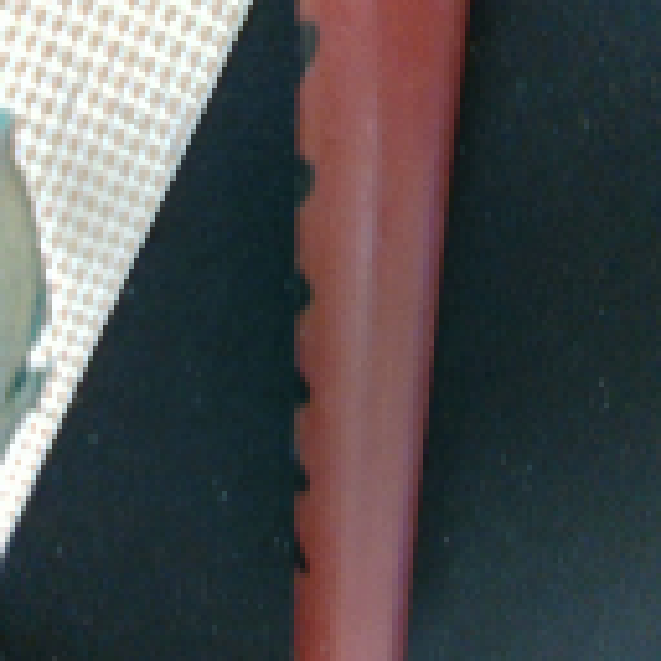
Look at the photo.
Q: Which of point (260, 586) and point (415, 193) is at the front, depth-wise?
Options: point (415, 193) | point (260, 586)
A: point (415, 193)
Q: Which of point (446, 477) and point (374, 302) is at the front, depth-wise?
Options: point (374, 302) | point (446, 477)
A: point (374, 302)
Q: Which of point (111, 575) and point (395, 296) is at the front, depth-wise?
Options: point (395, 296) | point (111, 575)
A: point (395, 296)
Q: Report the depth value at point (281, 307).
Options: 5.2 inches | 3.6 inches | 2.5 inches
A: 3.6 inches
